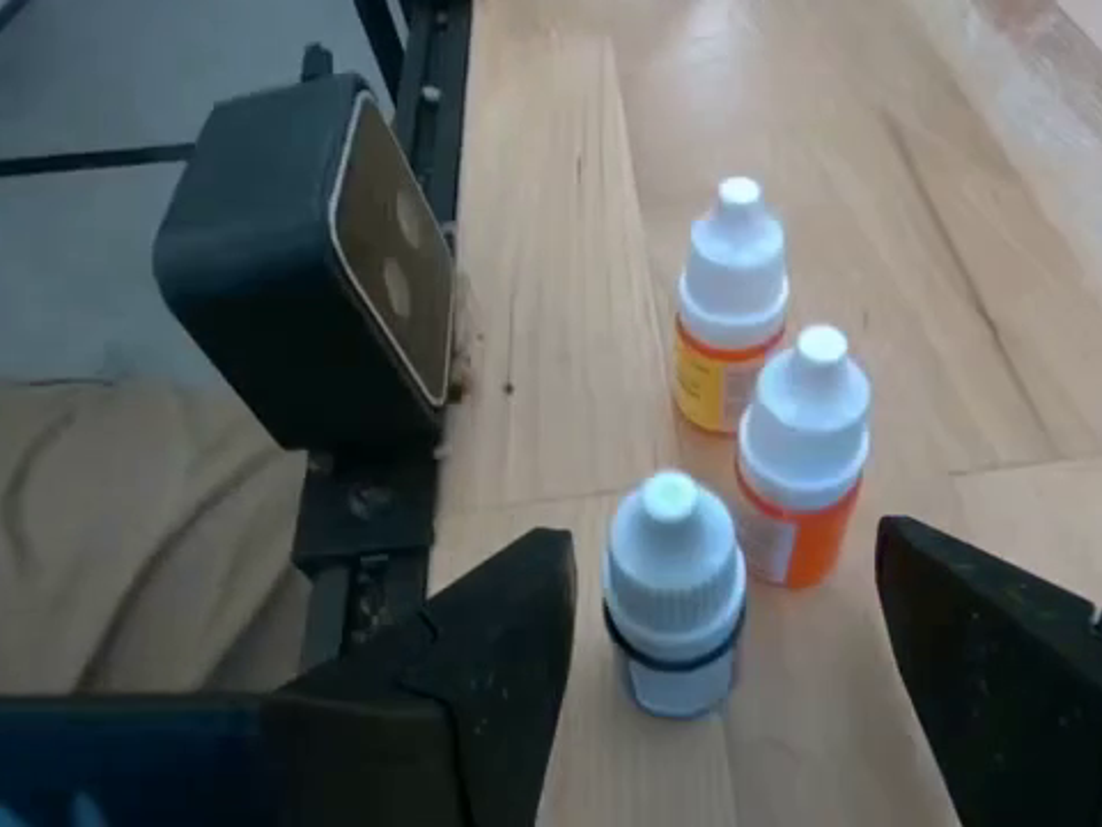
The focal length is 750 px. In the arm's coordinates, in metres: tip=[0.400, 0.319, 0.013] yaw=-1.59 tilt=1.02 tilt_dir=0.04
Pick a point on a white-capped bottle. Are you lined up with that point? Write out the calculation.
White-capped bottle: pixel (671, 559)
Spot straight below the gripper: (730, 543)
Offset right in the image ≈ -0.007 m
Offset up in the image ≈ -0.016 m
Image right, in the arm's axes = (cos(yaw), sin(yaw)) = (cos(-1.59), sin(-1.59)) = (-0.019, -1.000)
Image up, in the arm's axes = (-sin(yaw), cos(yaw)) = (1.000, -0.019)
Move = offset right * image right + offset up * image up = -0.007 * (-0.019, -1.000) + (-0.016) * (1.000, -0.019) = (-0.016, 0.007) m
Target = tip + move = (0.400, 0.319) + (-0.016, 0.007) = (0.384, 0.326) m
Distance to move = sqrt((-0.016)^2 + 0.007^2) = 0.017 m
Lined up (within 0.02 m)? 0.017 < 0.02, so yes
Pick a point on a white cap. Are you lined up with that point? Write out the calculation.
White cap: pixel (733, 283)
Spot straight below the gripper: (730, 543)
Offset right in the image ≈ 0.002 m
Offset up in the image ≈ 0.032 m
Image right, in the arm's axes = (cos(yaw), sin(yaw)) = (cos(-1.59), sin(-1.59)) = (-0.019, -1.000)
Image up, in the arm's axes = (-sin(yaw), cos(yaw)) = (1.000, -0.019)
Move = offset right * image right + offset up * image up = 0.002 * (-0.019, -1.000) + 0.032 * (1.000, -0.019) = (0.032, -0.003) m
Target = tip + move = (0.400, 0.319) + (0.032, -0.003) = (0.432, 0.316) m
Distance to move = sqrt(0.032^2 + (-0.003)^2) = 0.032 m
Lined up (within 0.02 m)? 0.032 >= 0.02, so no
